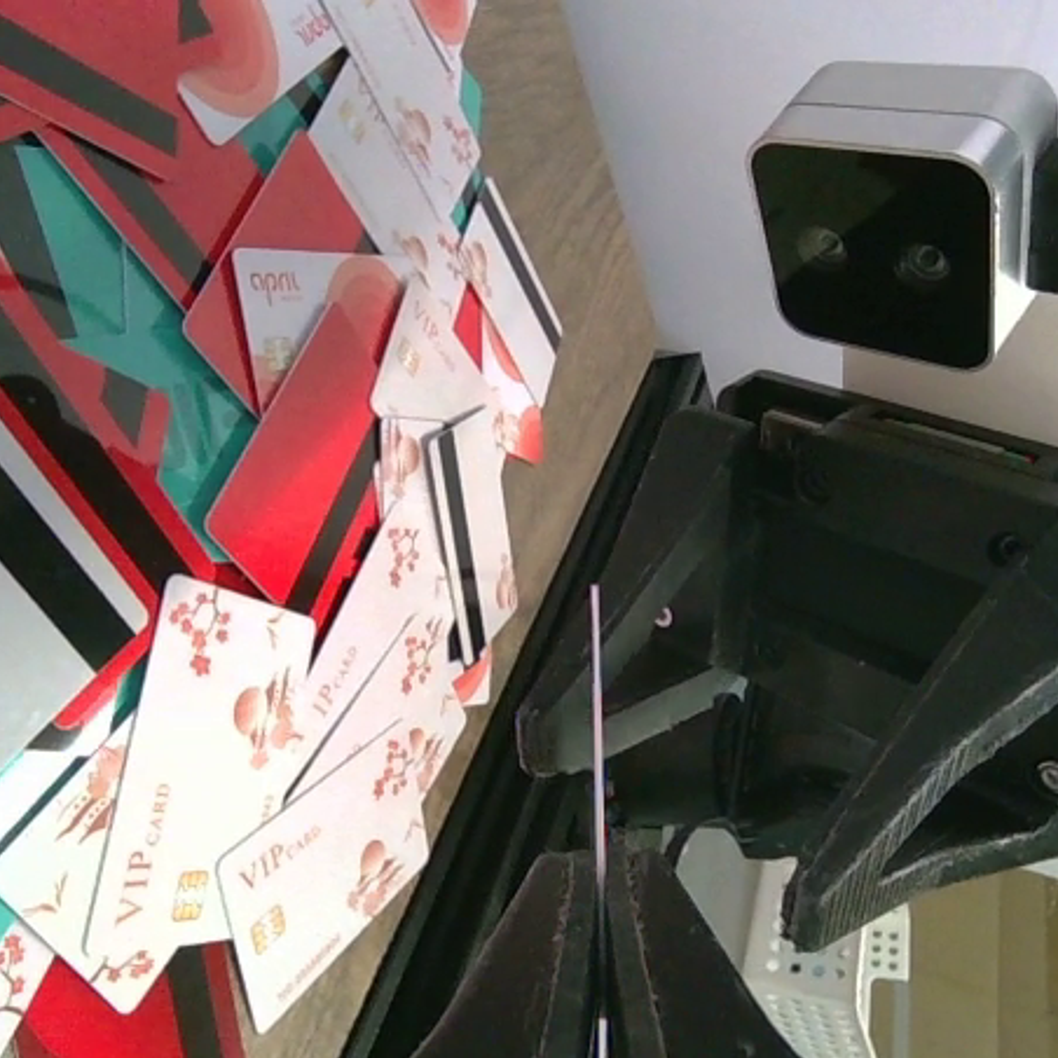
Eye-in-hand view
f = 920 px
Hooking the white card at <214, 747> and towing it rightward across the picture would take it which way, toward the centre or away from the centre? toward the centre
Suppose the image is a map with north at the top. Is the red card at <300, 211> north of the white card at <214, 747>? yes
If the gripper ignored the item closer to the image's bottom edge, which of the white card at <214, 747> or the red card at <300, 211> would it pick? the red card
